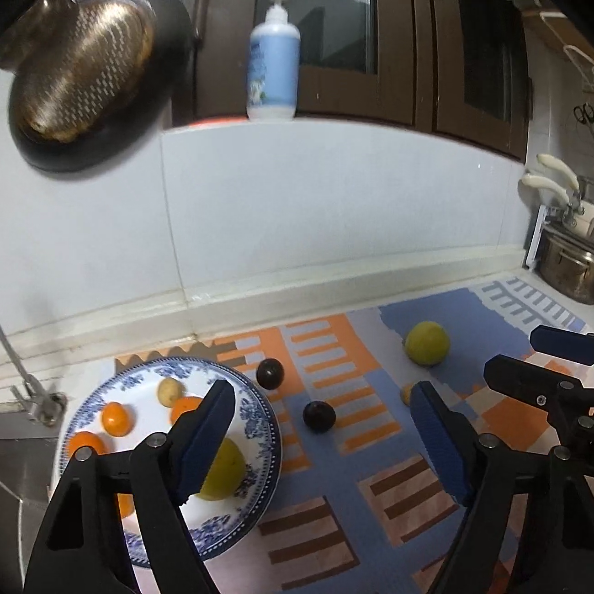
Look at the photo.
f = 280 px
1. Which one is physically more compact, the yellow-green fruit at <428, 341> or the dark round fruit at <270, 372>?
The dark round fruit.
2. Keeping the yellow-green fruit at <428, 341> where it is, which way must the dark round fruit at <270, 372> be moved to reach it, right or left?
Right.
